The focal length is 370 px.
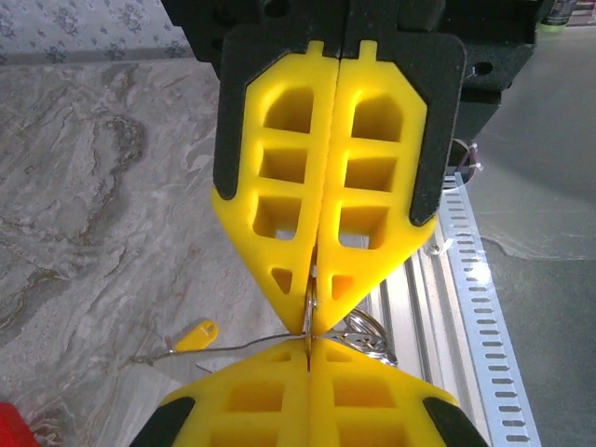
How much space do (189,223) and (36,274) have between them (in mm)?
174

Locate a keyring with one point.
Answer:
(310, 300)

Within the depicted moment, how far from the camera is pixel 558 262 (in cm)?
38.2

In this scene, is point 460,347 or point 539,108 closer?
point 460,347

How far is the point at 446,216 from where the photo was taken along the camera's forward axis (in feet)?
1.38

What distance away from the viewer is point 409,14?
0.08m

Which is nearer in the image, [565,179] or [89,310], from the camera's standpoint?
[89,310]

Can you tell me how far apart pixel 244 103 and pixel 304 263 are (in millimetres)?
37

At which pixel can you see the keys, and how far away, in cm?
(191,335), 35.5 cm

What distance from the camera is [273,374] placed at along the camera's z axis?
72 mm

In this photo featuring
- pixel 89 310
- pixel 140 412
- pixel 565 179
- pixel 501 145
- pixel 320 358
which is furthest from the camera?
pixel 501 145

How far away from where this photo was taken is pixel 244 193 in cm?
8.1

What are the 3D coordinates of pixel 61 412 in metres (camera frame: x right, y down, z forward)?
(-0.216, 0.169, 0.324)

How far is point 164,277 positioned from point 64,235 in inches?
5.62

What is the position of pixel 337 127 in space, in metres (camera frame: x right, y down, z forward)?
(0.007, -0.021, 0.078)

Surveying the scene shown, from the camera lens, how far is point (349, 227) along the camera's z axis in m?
0.09

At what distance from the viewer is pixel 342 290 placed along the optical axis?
0.08m

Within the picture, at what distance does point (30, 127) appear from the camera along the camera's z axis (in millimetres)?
533
